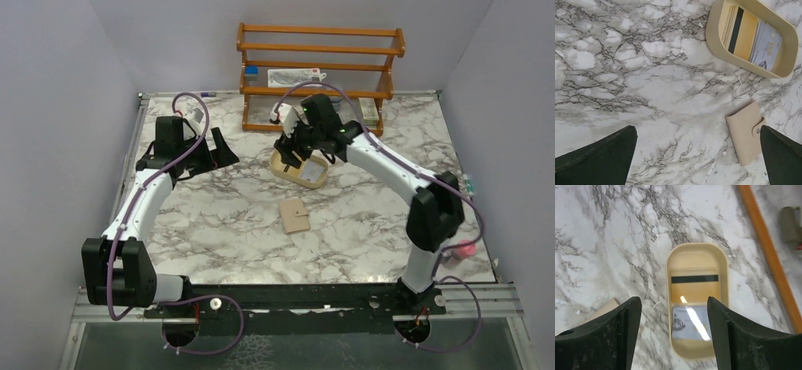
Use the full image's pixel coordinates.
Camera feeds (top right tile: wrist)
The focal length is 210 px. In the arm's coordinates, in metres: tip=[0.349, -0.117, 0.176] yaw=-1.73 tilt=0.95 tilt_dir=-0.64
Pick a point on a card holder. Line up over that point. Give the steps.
Card holder: pixel (745, 131)
Spot straight below the gripper: (636, 110)
Offset right in the image ≈ 0.188 m
Offset up in the image ≈ -0.047 m
Image right, in the arm's axes = (cos(yaw), sin(yaw)) = (cos(-1.73), sin(-1.73)) = (-0.159, -0.987)
Image up, in the arm's axes = (-sin(yaw), cos(yaw)) = (0.987, -0.159)
Move = offset right × image right + offset up × image up = 0.188 × (-0.159, -0.987) + (-0.047) × (0.987, -0.159) = (-0.076, -0.178) m
Goal = tip + move = (0.349, -0.117) + (-0.076, -0.178) = (0.273, -0.295) m
Length of the move = √((-0.076)² + (-0.178)²) = 0.194 m
Already lined up (within 0.02 m)? 0.194 ≥ 0.02, so no
